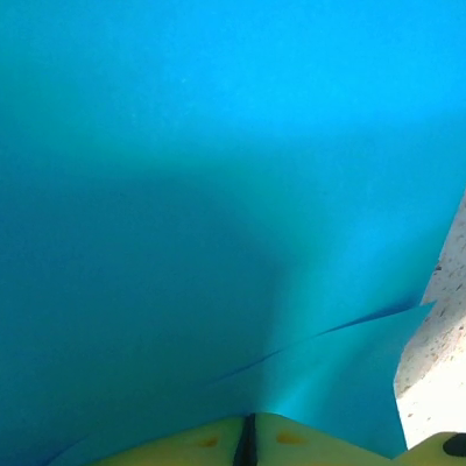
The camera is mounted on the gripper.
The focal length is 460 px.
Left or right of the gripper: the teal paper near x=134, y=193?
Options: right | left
left
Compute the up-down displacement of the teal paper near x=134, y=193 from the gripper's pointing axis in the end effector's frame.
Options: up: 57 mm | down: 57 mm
up: 57 mm
